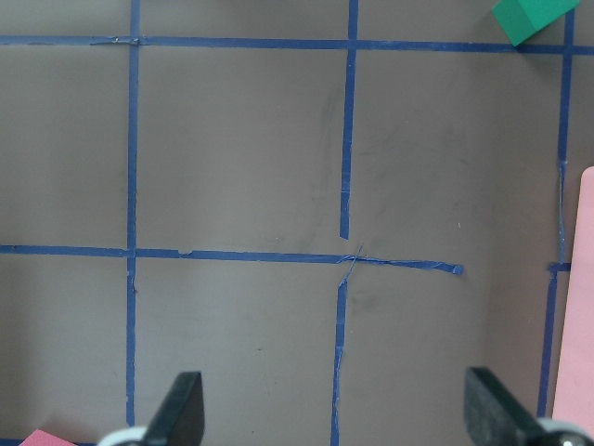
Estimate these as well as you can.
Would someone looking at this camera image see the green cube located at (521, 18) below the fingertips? no
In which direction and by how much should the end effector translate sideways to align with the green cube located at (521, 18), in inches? right 8.2
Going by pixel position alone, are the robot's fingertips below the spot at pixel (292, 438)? no
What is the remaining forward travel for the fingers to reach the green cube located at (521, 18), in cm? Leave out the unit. 29.8
